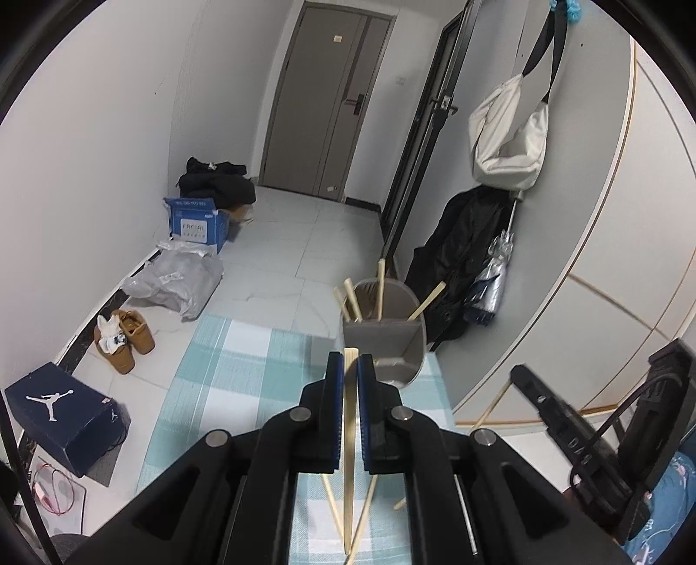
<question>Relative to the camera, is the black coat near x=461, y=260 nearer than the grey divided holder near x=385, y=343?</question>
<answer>no</answer>
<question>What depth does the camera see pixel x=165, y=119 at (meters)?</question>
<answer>~0.784 meters</answer>
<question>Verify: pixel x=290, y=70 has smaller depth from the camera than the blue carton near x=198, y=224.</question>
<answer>no</answer>
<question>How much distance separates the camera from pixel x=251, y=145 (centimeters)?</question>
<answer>~204.7 centimeters</answer>
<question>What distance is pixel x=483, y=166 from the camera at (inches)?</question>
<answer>~18.4 inches</answer>
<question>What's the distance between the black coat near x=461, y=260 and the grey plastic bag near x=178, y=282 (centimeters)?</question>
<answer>~95.1 centimeters</answer>
